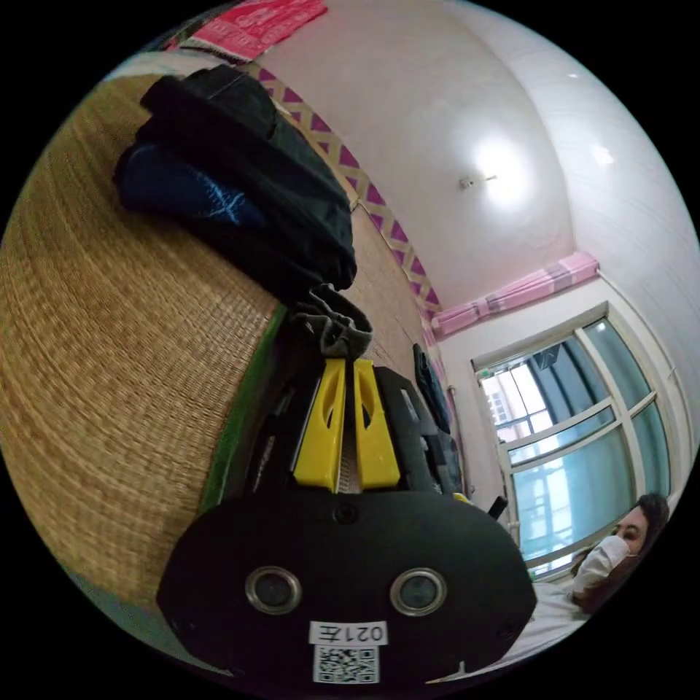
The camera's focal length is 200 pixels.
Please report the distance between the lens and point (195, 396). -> 6.4 inches.
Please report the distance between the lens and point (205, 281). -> 8.0 inches.
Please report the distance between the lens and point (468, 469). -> 62.5 inches.
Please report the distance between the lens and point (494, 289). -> 90.3 inches.
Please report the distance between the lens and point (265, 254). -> 10.0 inches.
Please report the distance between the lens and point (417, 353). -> 43.3 inches.
